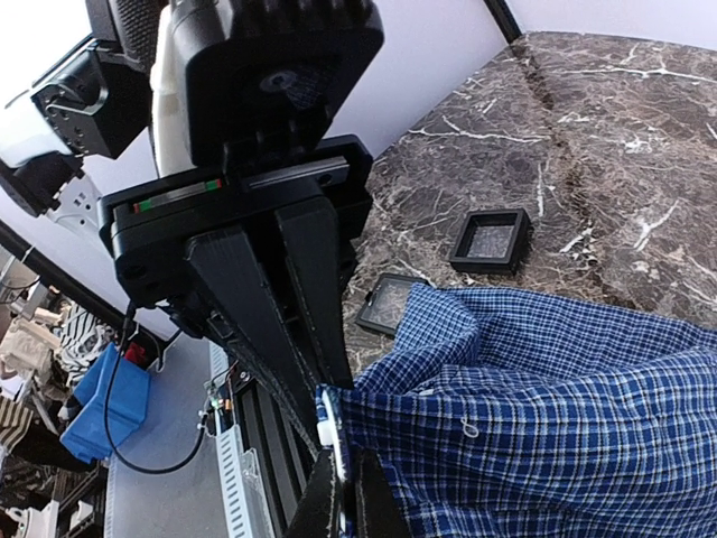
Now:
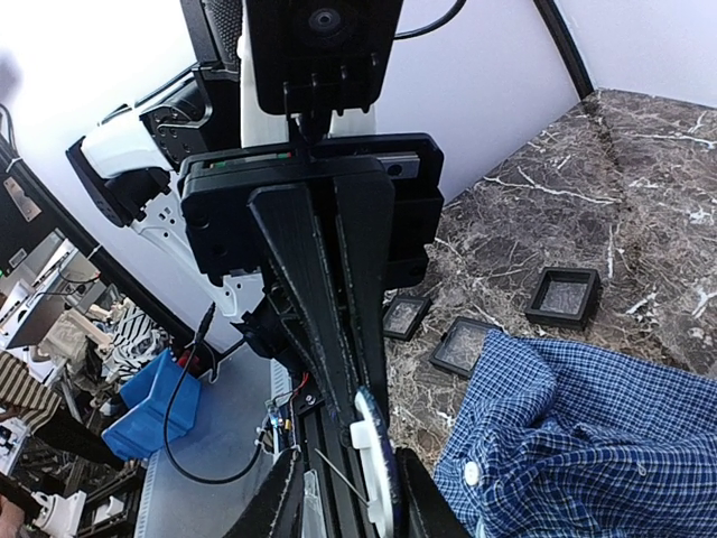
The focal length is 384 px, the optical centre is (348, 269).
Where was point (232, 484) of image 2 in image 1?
[180, 471]
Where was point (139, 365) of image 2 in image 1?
[87, 364]
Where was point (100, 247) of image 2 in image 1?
[32, 248]
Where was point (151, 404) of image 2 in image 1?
[100, 400]
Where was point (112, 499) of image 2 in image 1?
[81, 503]
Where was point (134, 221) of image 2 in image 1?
[49, 210]
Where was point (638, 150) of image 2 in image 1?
[567, 86]
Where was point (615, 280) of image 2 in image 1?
[546, 219]
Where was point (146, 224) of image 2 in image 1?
[61, 213]
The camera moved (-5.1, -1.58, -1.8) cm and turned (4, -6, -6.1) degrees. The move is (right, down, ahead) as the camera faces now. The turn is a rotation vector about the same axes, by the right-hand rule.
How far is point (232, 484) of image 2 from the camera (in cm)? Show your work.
In image 1: (180, 471)
Lens distortion: too large to triangulate
Estimated depth ≈ 48.3 cm
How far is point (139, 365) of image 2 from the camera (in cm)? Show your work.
In image 1: (87, 364)
Lens distortion: too large to triangulate
Estimated depth ≈ 74.9 cm
